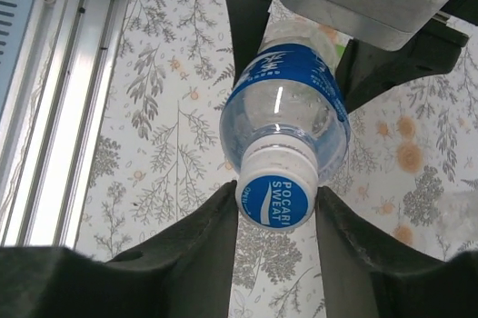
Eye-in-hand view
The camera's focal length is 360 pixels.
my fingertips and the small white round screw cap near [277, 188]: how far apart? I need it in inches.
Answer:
0.9
